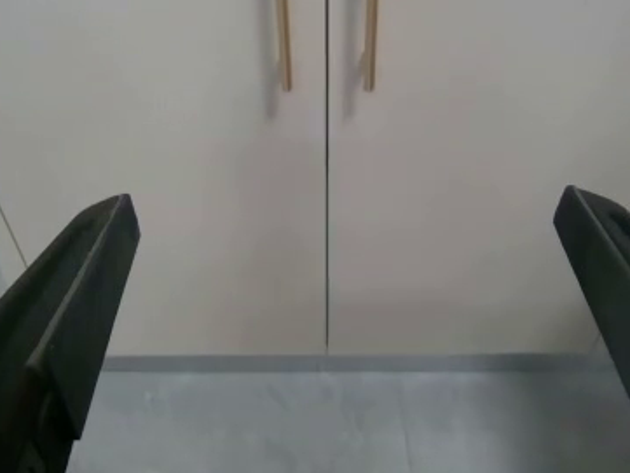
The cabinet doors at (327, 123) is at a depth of 61.7 cm.
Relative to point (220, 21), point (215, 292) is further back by 24.8 cm.
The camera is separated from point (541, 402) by 94.8 cm.
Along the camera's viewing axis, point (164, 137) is 62.6 cm out.
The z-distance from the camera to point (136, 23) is 54.3 cm.
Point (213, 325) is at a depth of 84.0 cm.
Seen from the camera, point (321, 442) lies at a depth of 89.9 cm.
